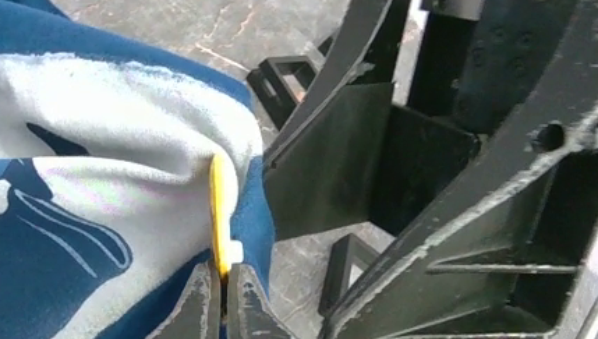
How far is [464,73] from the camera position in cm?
21.4

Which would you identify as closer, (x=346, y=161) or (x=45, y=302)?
(x=45, y=302)

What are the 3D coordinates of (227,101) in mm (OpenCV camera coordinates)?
(-21, -19, 171)

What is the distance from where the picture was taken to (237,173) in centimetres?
16.0

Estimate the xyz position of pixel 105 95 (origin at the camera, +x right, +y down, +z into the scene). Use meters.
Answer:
(-0.060, -0.023, 0.180)

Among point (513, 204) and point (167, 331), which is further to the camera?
point (513, 204)

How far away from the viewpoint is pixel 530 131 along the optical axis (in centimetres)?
16.8

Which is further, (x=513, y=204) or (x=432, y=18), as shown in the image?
(x=432, y=18)

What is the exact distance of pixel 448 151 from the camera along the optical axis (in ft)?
0.720

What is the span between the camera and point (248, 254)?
0.152m

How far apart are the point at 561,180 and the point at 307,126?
8.0 centimetres

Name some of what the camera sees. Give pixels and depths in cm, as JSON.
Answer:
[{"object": "small yellow brooch", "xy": [223, 204], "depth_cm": 14.7}]

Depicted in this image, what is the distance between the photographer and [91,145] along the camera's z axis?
0.181 m

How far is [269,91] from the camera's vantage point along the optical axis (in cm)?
50.5

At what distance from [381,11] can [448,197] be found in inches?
3.21

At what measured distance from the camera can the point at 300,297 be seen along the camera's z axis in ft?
1.384

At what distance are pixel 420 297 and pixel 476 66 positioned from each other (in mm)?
86

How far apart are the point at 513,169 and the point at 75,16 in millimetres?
352
